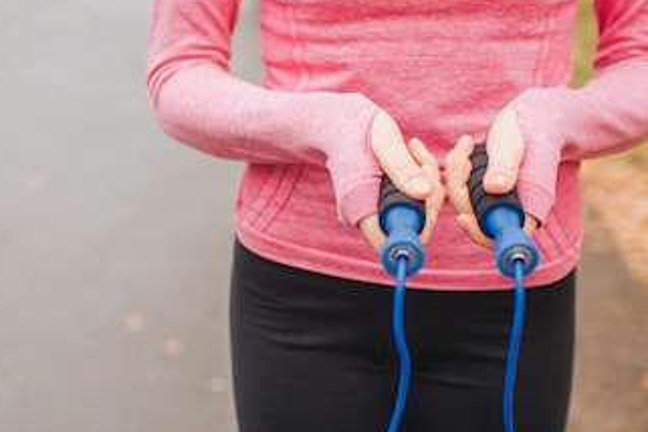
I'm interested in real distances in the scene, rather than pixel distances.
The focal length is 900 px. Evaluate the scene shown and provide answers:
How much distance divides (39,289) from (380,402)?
3299mm

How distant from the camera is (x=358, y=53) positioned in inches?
49.4

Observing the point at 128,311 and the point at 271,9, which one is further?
the point at 128,311

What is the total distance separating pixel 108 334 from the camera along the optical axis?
396cm

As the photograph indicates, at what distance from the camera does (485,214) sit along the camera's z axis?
1.05 meters

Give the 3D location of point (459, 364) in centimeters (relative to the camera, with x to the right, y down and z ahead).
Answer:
(20, 23, 138)

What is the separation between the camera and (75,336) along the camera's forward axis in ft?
12.9

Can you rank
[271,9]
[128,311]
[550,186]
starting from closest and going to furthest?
[550,186]
[271,9]
[128,311]

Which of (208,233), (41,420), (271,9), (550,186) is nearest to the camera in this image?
(550,186)

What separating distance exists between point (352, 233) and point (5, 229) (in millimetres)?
4143

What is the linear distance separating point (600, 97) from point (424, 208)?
0.35 m

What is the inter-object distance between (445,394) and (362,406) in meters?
0.13

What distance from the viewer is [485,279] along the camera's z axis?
133 cm

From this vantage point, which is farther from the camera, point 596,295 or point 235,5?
point 596,295

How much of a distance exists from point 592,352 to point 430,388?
8.76 ft

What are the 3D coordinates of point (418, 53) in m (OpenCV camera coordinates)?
(0.13, -0.22, 1.25)

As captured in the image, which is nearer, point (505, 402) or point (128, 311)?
point (505, 402)

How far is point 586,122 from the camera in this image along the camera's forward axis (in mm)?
1227

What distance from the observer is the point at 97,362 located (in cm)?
374

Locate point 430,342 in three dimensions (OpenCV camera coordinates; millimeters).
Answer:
(157, 188, 1352)

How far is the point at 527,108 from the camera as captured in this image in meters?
1.15

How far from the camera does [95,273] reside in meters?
4.53

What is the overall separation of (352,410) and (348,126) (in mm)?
492
